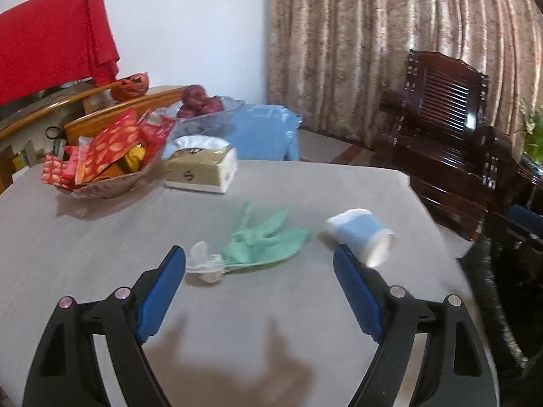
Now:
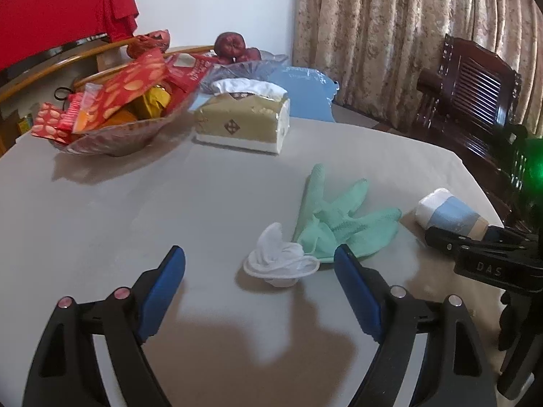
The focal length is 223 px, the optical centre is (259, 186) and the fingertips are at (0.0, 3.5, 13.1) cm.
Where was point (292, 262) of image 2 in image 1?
[209, 264]
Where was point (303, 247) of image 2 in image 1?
[222, 257]
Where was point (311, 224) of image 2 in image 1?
[230, 243]
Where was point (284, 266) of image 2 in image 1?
[204, 266]
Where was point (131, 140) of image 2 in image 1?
[118, 187]
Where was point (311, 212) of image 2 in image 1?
[231, 235]
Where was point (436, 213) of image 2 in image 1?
[341, 229]
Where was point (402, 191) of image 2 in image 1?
[322, 213]
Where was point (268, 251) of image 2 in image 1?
[198, 259]
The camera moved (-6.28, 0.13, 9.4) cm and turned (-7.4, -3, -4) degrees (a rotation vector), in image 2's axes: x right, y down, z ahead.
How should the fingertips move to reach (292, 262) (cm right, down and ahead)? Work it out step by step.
Match in image 1: (209, 264)
Lens distortion: too large to triangulate
Estimated depth ≈ 12.6 cm
Right of the camera ≈ 2.0 cm
Down from the camera ≈ 4.5 cm
From the fingertips = (right, down, depth) − fingertips = (2.0, 4.5, 12.6) − (0.0, 3.5, 13.1) = (2.0, 1.0, -0.5) cm
Would closing now pinch that exact spot? yes
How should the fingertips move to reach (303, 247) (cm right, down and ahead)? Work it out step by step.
Match in image 1: (222, 257)
Lens distortion: small
With the camera's turn undone = (222, 257) rotated by (7.4, 3, 4) degrees = (231, 224)
Parallax in x = 231 − 303 = -72 px
Pixels from centre = 231 − 259 = -28 px
Depth = (focal length × move right − pixels from centre × move ahead) / parallax = (223 × (-6.28) − (-28) × 9.4) / (-72) = (-1400.44 − (-263.2)) / (-72) = -1137.24 / (-72) = 15.8 cm
Right of the camera ≈ 3.3 cm
Down from the camera ≈ 4.5 cm
From the fingertips = (right, down, depth) − fingertips = (3.3, 4.5, 15.8) − (0.0, 3.5, 13.1) = (3.3, 1.0, 2.7) cm
Would closing now pinch that exact spot? no
